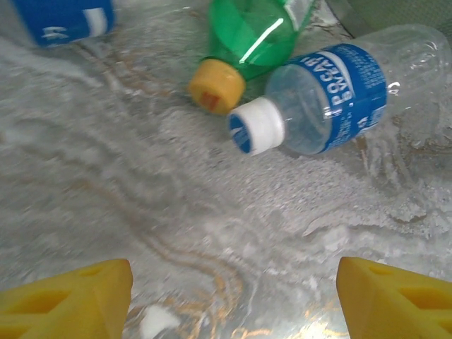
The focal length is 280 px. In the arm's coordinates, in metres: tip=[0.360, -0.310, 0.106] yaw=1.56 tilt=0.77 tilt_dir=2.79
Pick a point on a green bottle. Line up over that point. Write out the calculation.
Green bottle: at (251, 32)
Where the gripper would land: (192, 261)
Offset right in the picture ~ 0.021 m
Offset up in the picture ~ 0.128 m
Picture right, in the arm's axes = (cos(yaw), sin(yaw)) = (cos(1.56), sin(1.56)) = (0.011, 1.000)
Picture up, in the arm's axes = (-sin(yaw), cos(yaw)) = (-1.000, 0.011)
Move = offset right * picture right + offset up * picture up = 0.021 * (0.011, 1.000) + 0.128 * (-1.000, 0.011) = (-0.128, 0.022) m
New position = tip + move = (0.360, -0.310) + (-0.128, 0.022) = (0.232, -0.288) m
Length of the move = sqrt((-0.128)**2 + 0.022**2) = 0.130 m
Already lined up (within 0.02 m)? 0.130 >= 0.02, so no
